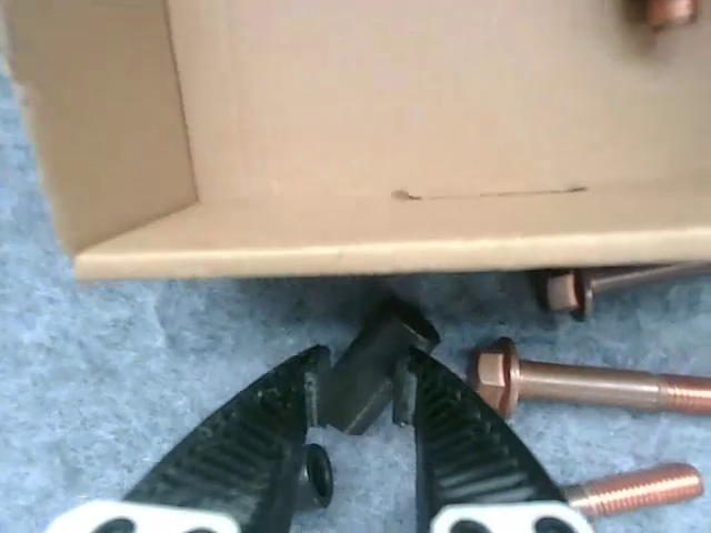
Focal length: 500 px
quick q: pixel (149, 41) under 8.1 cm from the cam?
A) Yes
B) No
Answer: B
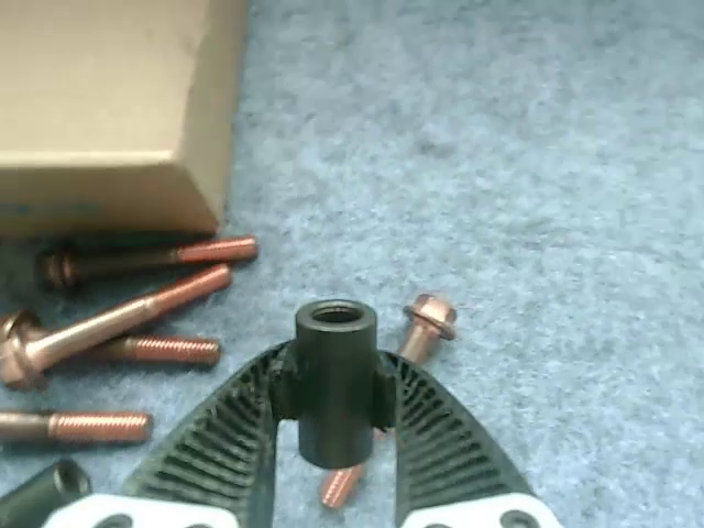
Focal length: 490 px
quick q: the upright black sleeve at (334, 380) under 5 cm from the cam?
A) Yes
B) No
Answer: B
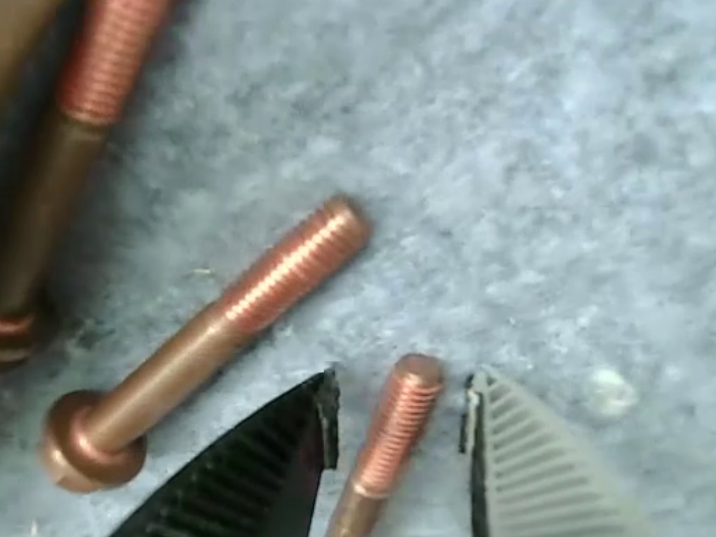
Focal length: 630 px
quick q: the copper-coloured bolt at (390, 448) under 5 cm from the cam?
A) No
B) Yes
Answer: A
